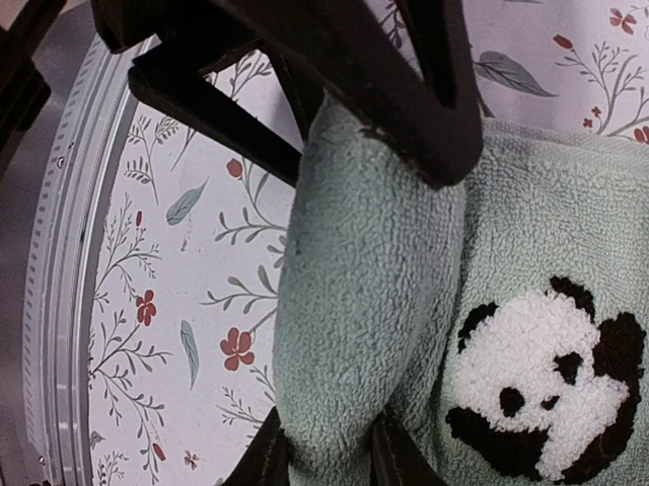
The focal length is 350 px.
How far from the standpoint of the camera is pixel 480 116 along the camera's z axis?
6.8 centimetres

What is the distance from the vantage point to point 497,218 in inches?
3.73

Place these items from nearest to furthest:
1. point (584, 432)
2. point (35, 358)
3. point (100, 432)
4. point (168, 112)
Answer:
point (584, 432), point (168, 112), point (100, 432), point (35, 358)

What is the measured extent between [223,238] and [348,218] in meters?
0.086

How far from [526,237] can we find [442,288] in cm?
3.2

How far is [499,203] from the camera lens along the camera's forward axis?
0.095m

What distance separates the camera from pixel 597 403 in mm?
70

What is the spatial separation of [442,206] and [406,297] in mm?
24

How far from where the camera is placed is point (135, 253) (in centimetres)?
16.9

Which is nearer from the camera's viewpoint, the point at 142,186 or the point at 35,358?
the point at 142,186

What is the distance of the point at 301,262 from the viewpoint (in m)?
0.077

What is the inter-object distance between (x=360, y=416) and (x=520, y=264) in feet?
0.204

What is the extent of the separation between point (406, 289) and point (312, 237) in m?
0.024

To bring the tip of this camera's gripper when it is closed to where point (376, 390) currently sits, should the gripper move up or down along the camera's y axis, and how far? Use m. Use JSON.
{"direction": "up", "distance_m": 0.017}

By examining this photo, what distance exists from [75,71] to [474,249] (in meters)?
0.384

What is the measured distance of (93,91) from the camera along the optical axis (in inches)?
8.89

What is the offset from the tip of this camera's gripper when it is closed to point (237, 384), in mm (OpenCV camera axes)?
(-38, 7, 38)

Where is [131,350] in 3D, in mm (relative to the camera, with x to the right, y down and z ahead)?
(-106, 60, 162)

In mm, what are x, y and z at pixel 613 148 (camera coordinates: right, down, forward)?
(95, -31, 84)

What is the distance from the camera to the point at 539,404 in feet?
0.257

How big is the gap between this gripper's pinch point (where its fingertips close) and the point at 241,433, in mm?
59

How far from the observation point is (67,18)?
34.3 centimetres

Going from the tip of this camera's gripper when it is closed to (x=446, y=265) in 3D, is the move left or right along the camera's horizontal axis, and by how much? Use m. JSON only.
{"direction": "right", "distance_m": 0.030}

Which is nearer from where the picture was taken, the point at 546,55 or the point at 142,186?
the point at 546,55

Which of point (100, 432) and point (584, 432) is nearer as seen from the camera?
point (584, 432)

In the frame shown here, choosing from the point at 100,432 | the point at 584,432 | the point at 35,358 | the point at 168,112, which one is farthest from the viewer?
the point at 35,358

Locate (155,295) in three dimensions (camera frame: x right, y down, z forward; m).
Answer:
(-0.086, 0.027, 0.158)
